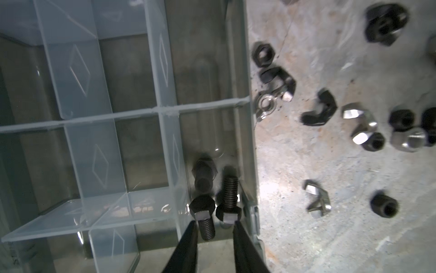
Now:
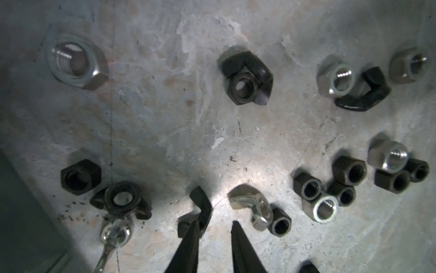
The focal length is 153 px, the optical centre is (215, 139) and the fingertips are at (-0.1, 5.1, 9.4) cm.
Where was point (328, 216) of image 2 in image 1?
[417, 146]
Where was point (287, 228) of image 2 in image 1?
[382, 145]
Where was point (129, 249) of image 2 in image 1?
[264, 124]
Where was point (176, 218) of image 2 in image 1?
[302, 112]
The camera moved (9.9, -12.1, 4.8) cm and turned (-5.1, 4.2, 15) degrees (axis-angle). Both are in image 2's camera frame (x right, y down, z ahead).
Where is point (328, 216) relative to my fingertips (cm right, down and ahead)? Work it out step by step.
Same point in image 1: (417, 146)
Lens distortion: small
Without the rotation = (417, 146) rotated by (5.1, -4.2, -15) degrees = (385, 85)
Disparity in y = 85 - 216 = -131 px
Pixels from centre = 85 - 139 = -54 px
Depth = (focal length * move down - pixels from centre * move ahead) / disparity = (153 * (-12.1) - (-54) * 4.8) / (-131) = (-1851.3 - (-259.2)) / (-131) = -1592.1 / (-131) = 12.2 cm
Right of the camera ~ 9.1 cm
Down from the camera ~ 5.6 cm
From the fingertips = (right, down, depth) - fingertips = (9.1, 5.6, 12.2) - (-0.1, 5.1, 9.4) = (9.2, 0.5, 2.8) cm
Between the fingers? no
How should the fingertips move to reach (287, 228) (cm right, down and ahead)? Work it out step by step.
Same point in image 1: (382, 145)
Lens distortion: small
Without the rotation = (382, 145) rotated by (5.1, -4.2, -15) degrees = (356, 92)
Disparity in y = 92 - 228 = -136 px
Pixels from centre = 92 - 139 = -47 px
Depth = (focal length * move down - pixels from centre * move ahead) / disparity = (153 * (-12.1) - (-47) * 4.8) / (-136) = (-1851.3 - (-225.6)) / (-136) = -1625.7 / (-136) = 12.0 cm
Right of the camera ~ 5.6 cm
Down from the camera ~ 6.5 cm
From the fingertips = (right, down, depth) - fingertips = (5.6, 6.5, 12.0) - (-0.1, 5.1, 9.4) = (5.7, 1.4, 2.6) cm
Between the fingers? no
